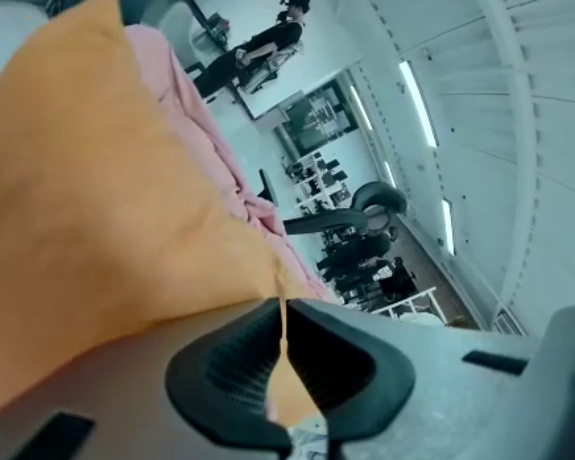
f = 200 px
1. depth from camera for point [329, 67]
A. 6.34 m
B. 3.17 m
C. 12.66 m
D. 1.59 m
B
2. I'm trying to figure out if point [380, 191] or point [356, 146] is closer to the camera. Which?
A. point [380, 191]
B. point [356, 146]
A
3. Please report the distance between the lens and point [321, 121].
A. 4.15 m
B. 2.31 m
A
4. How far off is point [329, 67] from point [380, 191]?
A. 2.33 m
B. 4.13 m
B
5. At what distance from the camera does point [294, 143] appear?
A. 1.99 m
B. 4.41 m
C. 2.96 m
B
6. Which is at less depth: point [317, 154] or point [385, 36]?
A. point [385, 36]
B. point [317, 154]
A
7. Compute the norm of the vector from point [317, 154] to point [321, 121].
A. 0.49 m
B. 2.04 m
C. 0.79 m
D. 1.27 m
C
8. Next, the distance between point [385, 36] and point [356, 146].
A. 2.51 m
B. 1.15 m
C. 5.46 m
A
